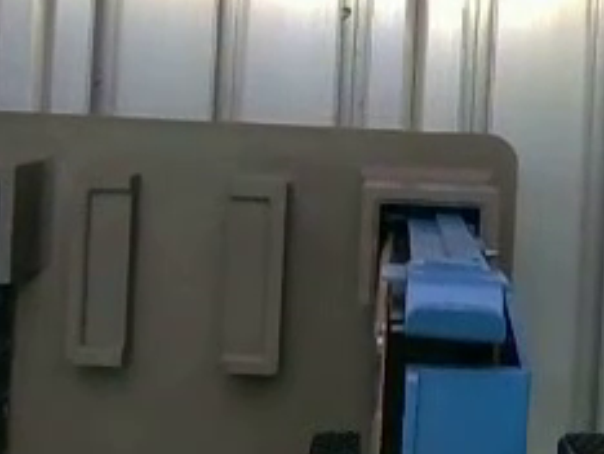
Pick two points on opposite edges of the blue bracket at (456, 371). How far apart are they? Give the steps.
Physical size ~ 2.0 cm
Opposite edges: (404, 375), (525, 368)
Size in the image = sqrt((525 - 404)**2 + (375 - 368)**2) = 121 px
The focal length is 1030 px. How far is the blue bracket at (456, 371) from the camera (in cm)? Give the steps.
Distance from the camera = focal length * physical size / size in the image = 1030 * 2.0 / 121 = 17.0 cm
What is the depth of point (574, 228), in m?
0.33
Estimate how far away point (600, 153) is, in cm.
33.1
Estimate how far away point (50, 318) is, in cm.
31.8
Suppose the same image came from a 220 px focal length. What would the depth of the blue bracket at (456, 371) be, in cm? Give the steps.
Distance from the camera = focal length * physical size / size in the image = 220 * 2.0 / 121 = 3.6 cm
